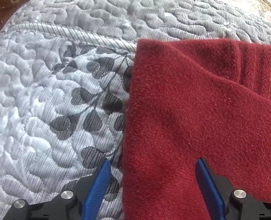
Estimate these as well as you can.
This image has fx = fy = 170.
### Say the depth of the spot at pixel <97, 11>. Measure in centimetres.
20.2cm

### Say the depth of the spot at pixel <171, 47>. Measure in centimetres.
15.5cm

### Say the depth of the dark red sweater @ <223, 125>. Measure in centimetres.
13.5cm

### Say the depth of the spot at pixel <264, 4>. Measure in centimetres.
59.3cm

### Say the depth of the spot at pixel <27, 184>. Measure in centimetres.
13.3cm

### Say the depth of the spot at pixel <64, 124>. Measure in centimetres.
15.9cm

